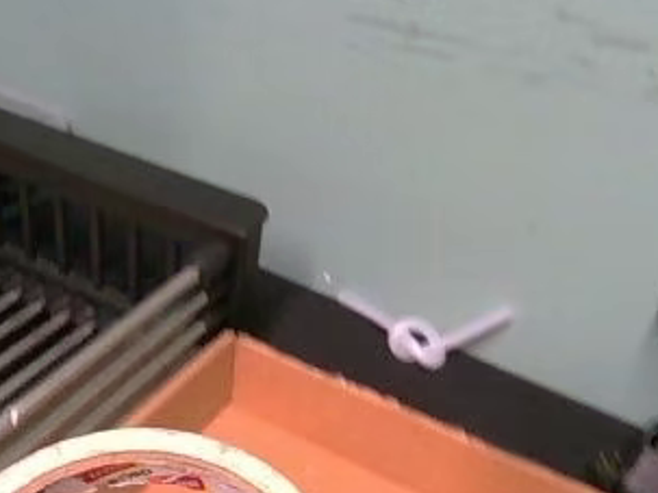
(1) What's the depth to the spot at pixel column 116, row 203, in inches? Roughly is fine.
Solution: Judging by eye, the spot at pixel column 116, row 203 is 16 inches from the camera.
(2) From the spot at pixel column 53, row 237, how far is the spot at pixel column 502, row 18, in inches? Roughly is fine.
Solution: In the real scene, the spot at pixel column 53, row 237 and the spot at pixel column 502, row 18 are separated by 10 inches, point to point.
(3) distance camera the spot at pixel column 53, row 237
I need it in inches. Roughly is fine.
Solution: Relative to the camera, the spot at pixel column 53, row 237 sits at a depth of 18 inches.
